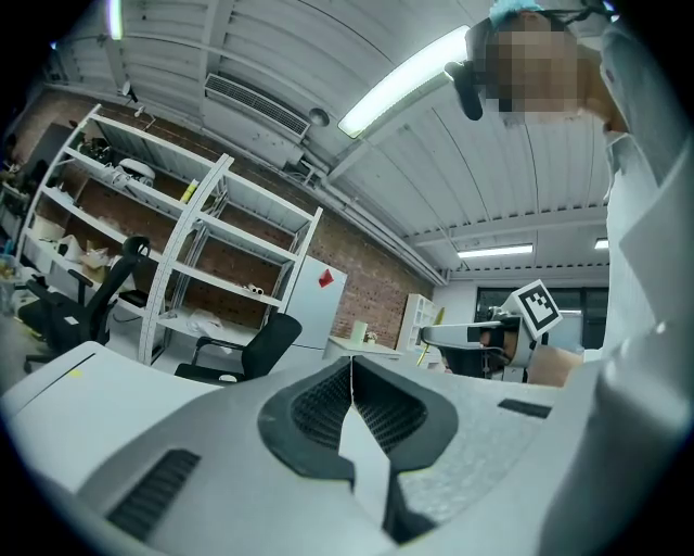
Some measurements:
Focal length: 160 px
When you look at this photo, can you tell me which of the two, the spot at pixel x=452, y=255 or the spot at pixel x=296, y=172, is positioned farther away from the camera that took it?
Looks like the spot at pixel x=452, y=255.

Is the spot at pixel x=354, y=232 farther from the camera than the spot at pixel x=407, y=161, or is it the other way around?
Looks like the spot at pixel x=354, y=232.

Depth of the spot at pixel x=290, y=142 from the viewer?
Roughly 4.7 feet from the viewpoint.

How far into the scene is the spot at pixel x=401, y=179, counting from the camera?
It's 6.4 feet away.

